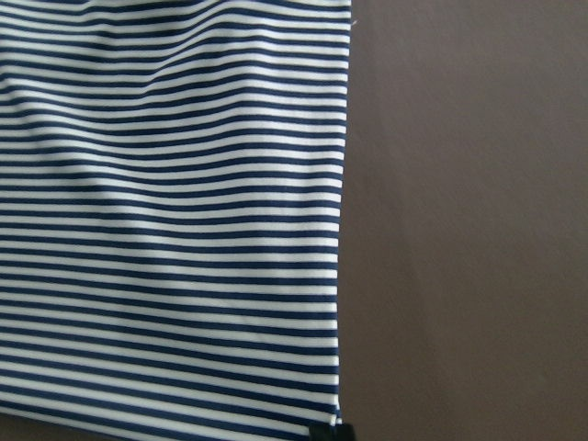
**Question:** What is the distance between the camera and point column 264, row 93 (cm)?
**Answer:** Close to 20.2 centimeters.

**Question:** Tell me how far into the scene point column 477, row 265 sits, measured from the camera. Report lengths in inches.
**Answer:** It's about 7.6 inches away.

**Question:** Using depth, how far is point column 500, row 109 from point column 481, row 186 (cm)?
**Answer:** approx 3.7 centimeters

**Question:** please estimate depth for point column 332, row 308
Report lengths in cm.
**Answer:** It's roughly 17.3 centimeters from the lens.

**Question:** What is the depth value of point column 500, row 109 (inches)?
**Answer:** About 7.7 inches.

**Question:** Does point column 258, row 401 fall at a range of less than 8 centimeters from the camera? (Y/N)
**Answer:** N

